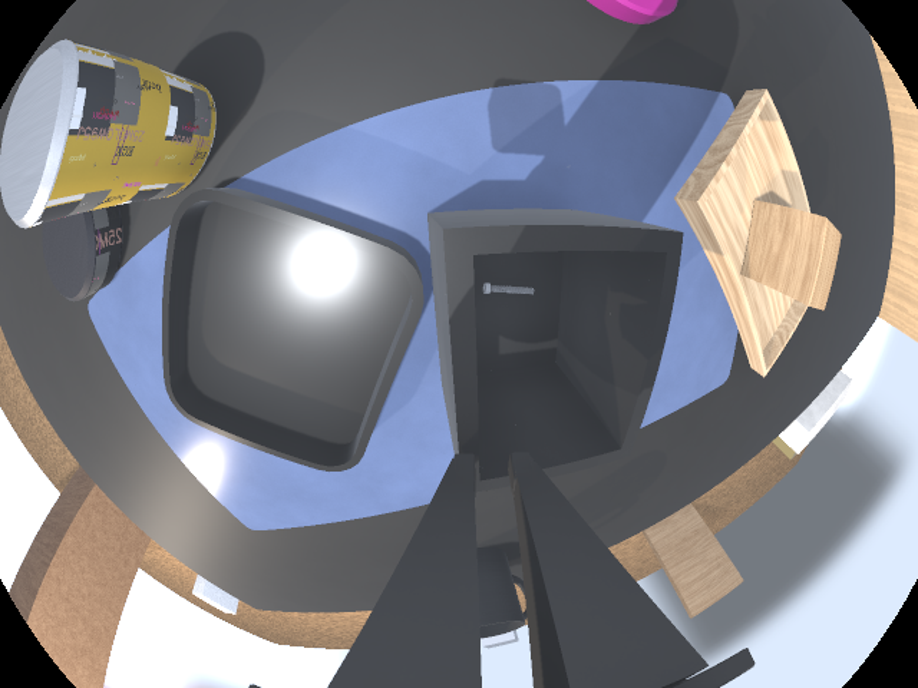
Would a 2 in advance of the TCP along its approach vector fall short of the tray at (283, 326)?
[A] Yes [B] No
A
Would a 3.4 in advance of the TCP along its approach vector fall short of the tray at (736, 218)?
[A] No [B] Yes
B
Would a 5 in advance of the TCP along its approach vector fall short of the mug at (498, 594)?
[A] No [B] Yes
A
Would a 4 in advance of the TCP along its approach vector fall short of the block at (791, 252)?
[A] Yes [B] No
B
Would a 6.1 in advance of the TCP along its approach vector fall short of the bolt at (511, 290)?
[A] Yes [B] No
B
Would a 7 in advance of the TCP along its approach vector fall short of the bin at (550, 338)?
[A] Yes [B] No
B
